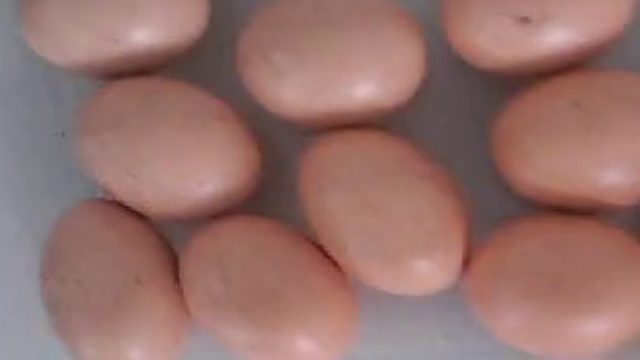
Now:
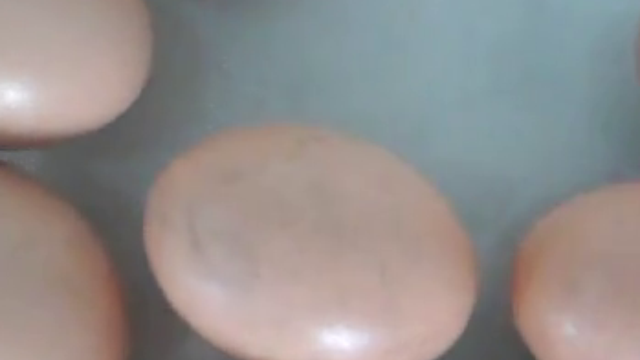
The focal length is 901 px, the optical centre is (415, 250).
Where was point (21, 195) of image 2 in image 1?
[174, 87]
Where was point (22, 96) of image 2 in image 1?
[156, 32]
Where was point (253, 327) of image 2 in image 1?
[316, 92]
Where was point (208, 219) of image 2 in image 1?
[271, 49]
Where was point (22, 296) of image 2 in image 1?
[197, 130]
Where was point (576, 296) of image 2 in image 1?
[475, 13]
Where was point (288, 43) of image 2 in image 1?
out of view
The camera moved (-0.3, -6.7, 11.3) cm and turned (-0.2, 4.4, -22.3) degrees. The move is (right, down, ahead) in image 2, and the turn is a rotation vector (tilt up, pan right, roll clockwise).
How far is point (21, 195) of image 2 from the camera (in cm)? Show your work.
Same point in image 1: (174, 87)
Lens distortion: small
With the camera's turn undone = (174, 87) rotated by (0.2, -4.4, 22.3) degrees = (183, -14)
Disparity in y = -14 - 195 = -209 px
Pixels from centre = -14 - 250 = -264 px
Depth = (focal length * move down - pixels from centre * move ahead) / disparity = (901 * (-6.7) - (-264) * 11.3) / (-209) = (-6036.7 - (-2983.2)) / (-209) = -3053.5 / (-209) = 14.6 cm
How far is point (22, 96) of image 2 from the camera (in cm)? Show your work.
Same point in image 1: (156, 32)
Lens distortion: small
With the camera's turn undone = (156, 32) rotated by (0.2, -4.4, 22.3) degrees = (187, -73)
Disparity in y = -73 - 96 = -169 px
Pixels from centre = -73 - 250 = -323 px
Depth = (focal length * move down - pixels from centre * move ahead) / disparity = (901 * (-6.7) - (-323) * 11.3) / (-169) = (-6036.7 - (-3649.9)) / (-169) = -2386.8 / (-169) = 14.1 cm
